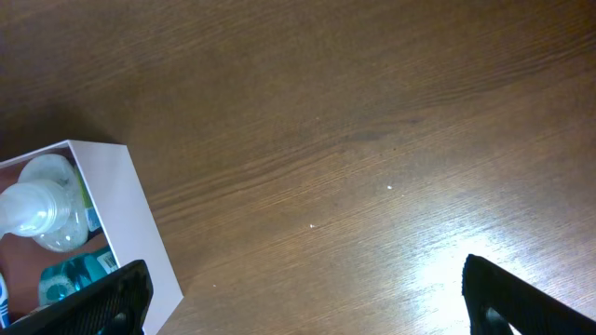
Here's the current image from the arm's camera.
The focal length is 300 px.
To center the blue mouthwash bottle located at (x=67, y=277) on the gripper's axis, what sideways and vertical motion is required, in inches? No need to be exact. Left 7 inches, down 4 inches.
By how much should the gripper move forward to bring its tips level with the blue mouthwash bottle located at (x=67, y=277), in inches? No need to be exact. 4 inches.
